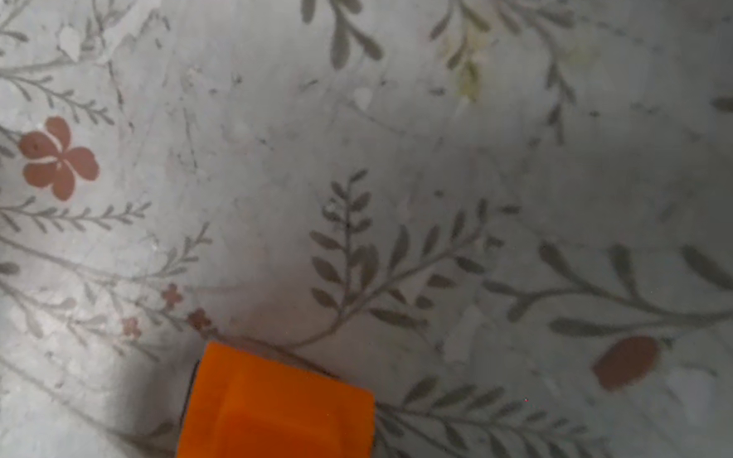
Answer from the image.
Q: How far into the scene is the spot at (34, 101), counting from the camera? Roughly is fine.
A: It's 3 inches away.
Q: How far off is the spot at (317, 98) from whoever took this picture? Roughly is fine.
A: Looks like 4 inches.
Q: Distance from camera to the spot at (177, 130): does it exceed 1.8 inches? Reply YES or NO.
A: YES.
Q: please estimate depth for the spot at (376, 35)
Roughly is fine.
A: The spot at (376, 35) sits about 4 inches away.
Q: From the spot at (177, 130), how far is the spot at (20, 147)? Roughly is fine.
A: Straight line: 1 inch.
